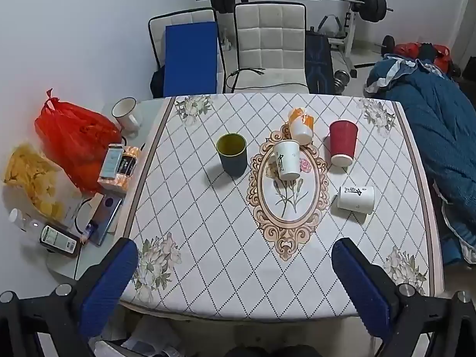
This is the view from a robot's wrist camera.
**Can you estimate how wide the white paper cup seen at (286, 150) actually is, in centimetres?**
6.3 centimetres wide.

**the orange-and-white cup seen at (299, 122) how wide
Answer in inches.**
2.8 inches

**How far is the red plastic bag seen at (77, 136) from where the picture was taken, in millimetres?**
About 600 millimetres from the camera.

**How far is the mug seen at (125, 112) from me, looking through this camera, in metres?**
Maybe 0.748 metres.

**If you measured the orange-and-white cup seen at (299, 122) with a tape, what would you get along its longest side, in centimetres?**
Somewhere around 10.9 centimetres.

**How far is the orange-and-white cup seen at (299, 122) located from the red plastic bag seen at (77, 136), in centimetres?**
About 65.3 centimetres.

